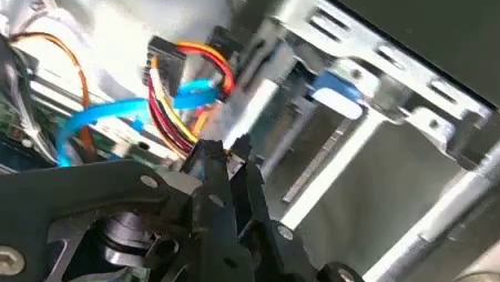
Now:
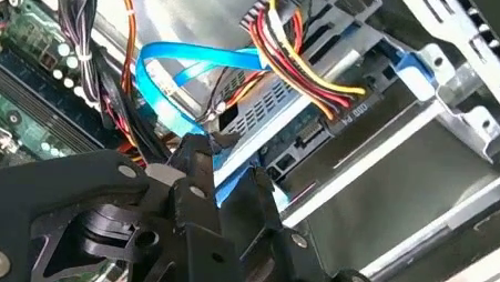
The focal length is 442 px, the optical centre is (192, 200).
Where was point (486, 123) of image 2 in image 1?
[433, 123]
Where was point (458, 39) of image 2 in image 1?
[362, 52]
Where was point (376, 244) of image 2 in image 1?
[368, 257]
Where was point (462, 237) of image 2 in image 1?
[439, 249]
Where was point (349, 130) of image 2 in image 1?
[288, 160]
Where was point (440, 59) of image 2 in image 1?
[357, 71]
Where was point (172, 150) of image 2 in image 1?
hidden
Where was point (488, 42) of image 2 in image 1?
[399, 46]
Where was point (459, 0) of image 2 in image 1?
[348, 12]
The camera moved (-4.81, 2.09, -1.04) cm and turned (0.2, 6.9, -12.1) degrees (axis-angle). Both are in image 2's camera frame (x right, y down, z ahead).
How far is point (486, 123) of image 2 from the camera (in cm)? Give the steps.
Same point in image 1: (433, 123)
Lens distortion: small
With the camera's turn undone = (433, 123) rotated by (-0.2, -6.9, 12.1) degrees = (378, 173)
Parallax in x = 378 - 486 = -108 px
Pixels from centre = 378 - 192 = 186 px
Depth = (focal length × move right - pixels from centre × move ahead) / parallax = (442 × (-4.81) - 186 × (-1.04)) / (-108) = (-2126.02 - (-193.44)) / (-108) = -1932.58 / (-108) = 17.9 cm
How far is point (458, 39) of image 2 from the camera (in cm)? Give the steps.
Same point in image 1: (362, 52)
Lens distortion: small
With the camera's turn undone = (362, 52) rotated by (-0.2, -6.9, 12.1) degrees = (329, 92)
Parallax in x = 329 - 458 = -129 px
Pixels from centre = 329 - 192 = 137 px
Depth = (focal length × move right - pixels from centre × move ahead) / parallax = (442 × (-4.81) - 137 × (-1.04)) / (-129) = (-2126.02 - (-142.48)) / (-129) = -1983.54 / (-129) = 15.4 cm
